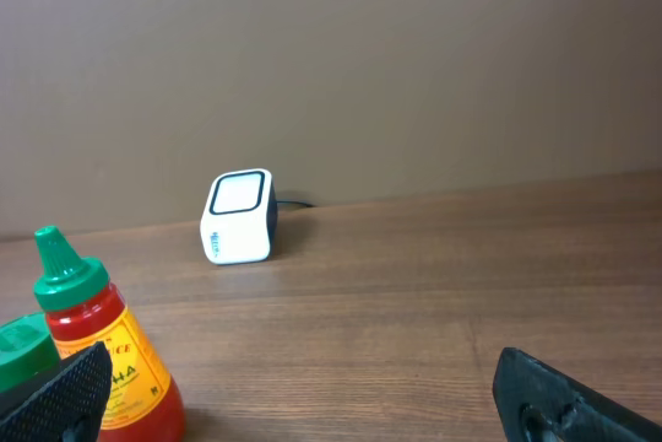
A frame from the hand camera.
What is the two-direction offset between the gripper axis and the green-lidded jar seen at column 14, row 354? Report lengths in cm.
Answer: left: 21.6 cm / down: 14.2 cm
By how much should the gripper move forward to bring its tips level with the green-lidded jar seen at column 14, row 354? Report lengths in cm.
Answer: roughly 15.2 cm
